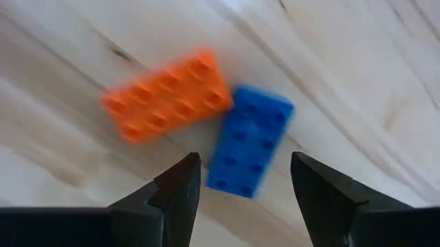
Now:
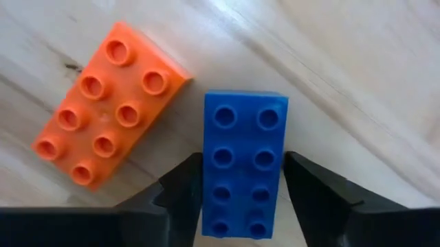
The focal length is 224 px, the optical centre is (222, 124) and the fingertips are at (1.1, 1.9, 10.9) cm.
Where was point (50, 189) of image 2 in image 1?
[91, 145]
